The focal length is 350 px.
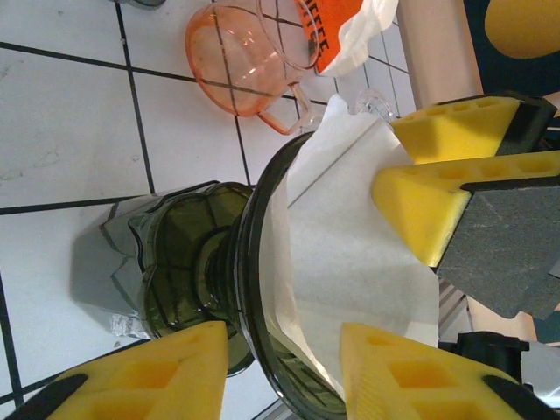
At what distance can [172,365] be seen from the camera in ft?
0.23

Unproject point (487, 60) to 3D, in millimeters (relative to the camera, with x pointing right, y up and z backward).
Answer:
(407, 293, -665)

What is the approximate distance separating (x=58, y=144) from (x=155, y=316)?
144 mm

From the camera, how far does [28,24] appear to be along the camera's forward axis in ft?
0.71

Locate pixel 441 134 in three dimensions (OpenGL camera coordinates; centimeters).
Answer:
(8.2, 3.9, -17.3)

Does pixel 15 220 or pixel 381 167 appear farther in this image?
pixel 15 220

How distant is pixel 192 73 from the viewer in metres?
0.30

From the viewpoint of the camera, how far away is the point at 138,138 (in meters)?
0.26

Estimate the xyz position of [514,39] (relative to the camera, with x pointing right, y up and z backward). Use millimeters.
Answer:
(438, 319, -634)

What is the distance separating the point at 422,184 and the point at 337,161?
0.03 meters

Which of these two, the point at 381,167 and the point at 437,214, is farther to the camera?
the point at 381,167

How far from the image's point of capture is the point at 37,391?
193mm

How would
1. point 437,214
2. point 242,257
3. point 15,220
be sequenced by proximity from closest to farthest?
point 242,257
point 437,214
point 15,220

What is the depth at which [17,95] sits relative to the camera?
20.7 cm

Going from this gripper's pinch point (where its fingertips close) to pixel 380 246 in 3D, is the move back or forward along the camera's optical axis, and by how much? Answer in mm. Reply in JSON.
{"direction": "forward", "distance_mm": 44}

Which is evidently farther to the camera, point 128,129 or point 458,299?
point 458,299

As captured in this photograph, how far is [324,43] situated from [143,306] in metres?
0.39

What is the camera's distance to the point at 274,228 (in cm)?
10.2

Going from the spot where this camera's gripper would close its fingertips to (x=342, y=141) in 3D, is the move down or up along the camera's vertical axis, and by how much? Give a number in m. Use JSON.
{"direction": "up", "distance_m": 0.059}

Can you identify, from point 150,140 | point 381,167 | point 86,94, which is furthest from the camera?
point 150,140

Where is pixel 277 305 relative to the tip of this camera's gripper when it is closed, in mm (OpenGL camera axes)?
(-2, 7, -6)

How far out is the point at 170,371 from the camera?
7.0 cm

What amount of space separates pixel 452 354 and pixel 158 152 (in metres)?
0.25

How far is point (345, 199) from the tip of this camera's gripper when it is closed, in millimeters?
59

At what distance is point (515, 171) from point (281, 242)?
8.1 cm

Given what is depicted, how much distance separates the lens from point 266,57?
0.37 m

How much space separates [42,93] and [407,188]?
22.8 centimetres
